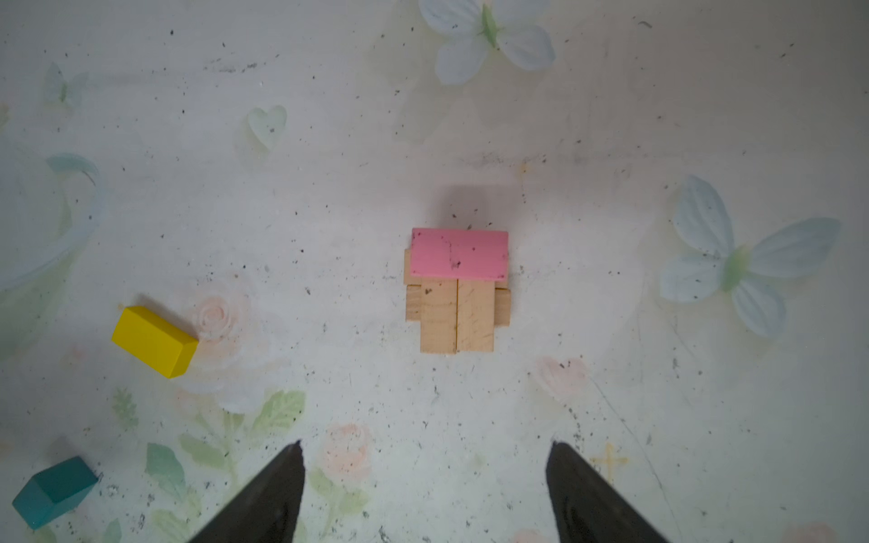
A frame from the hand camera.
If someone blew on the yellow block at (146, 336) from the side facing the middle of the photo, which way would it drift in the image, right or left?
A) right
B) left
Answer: B
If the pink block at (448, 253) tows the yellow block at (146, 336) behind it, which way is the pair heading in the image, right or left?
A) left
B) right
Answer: B
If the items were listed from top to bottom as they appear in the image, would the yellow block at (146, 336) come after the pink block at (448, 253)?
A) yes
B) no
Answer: A
